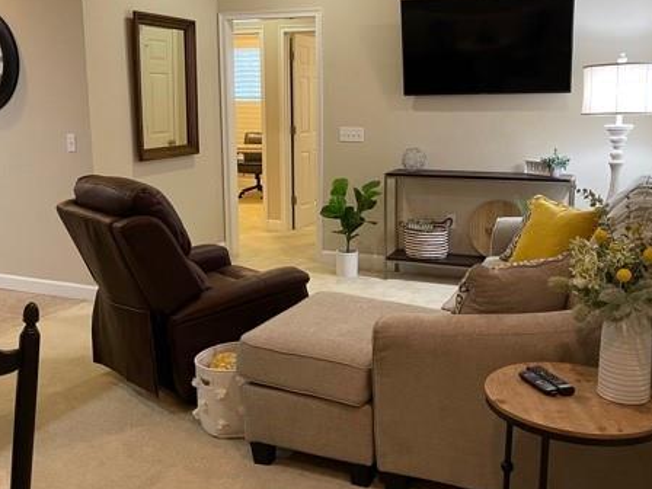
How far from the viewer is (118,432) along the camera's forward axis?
121 inches

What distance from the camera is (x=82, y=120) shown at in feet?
15.8

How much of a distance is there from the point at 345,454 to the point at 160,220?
4.02 feet

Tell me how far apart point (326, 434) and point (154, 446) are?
789 mm

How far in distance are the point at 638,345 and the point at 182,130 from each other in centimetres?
449

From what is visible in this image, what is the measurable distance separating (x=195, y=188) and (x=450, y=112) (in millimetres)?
2177

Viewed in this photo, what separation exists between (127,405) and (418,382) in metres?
1.58

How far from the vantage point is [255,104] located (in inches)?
414

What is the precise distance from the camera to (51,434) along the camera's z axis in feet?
10.1

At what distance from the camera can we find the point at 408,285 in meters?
5.42

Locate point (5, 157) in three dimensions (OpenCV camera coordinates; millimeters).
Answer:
(-2286, -618, 5130)

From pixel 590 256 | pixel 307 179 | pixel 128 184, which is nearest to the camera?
pixel 590 256

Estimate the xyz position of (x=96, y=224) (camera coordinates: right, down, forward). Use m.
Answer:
(-0.95, -0.08, 2.99)

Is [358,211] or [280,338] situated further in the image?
[358,211]

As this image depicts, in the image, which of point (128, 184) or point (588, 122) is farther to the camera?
point (588, 122)

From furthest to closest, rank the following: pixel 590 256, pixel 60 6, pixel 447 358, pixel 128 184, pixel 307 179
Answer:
pixel 307 179
pixel 60 6
pixel 128 184
pixel 447 358
pixel 590 256

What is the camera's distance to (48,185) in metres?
5.03

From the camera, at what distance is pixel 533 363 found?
7.12 feet

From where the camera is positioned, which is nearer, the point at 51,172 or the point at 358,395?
the point at 358,395

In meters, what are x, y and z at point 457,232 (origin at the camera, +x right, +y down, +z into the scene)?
(1.03, -0.10, 5.57)

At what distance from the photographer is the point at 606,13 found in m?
4.87

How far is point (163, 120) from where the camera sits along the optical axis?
550 centimetres

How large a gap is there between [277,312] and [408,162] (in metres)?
2.48
